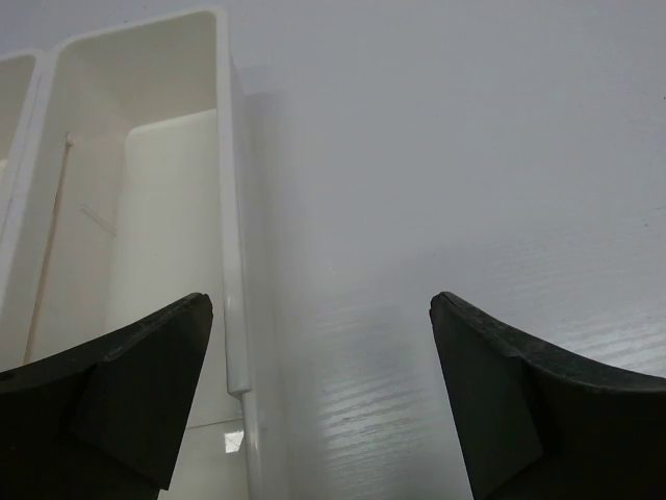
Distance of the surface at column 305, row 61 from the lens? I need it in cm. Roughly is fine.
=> 27 cm
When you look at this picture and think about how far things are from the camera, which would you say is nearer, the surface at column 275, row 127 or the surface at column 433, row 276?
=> the surface at column 433, row 276
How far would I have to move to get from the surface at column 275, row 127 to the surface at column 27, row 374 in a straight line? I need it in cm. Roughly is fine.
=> 20 cm
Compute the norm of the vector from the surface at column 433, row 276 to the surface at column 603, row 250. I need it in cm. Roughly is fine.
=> 8 cm
